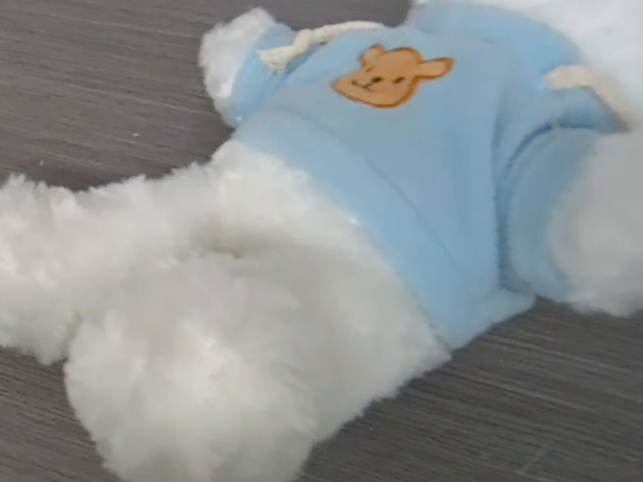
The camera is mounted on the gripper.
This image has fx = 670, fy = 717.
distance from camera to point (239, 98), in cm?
33 centimeters
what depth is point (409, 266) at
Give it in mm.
244 millimeters
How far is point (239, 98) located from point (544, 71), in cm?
11 centimeters
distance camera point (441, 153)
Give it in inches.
10 inches
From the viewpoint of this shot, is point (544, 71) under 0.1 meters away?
No
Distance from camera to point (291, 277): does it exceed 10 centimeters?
Yes
